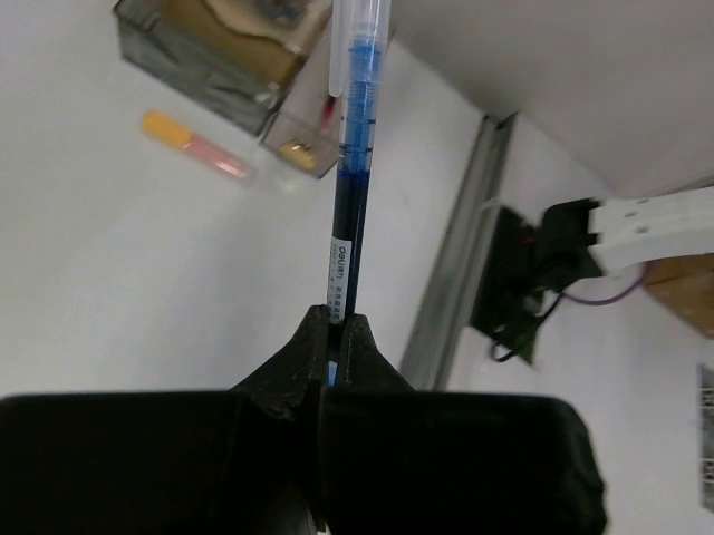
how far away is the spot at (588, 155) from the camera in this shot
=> 732 millimeters.
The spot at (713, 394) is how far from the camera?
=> 760 millimeters.
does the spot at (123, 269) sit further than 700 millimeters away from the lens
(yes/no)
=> No.
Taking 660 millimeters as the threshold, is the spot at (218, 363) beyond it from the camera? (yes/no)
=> No.
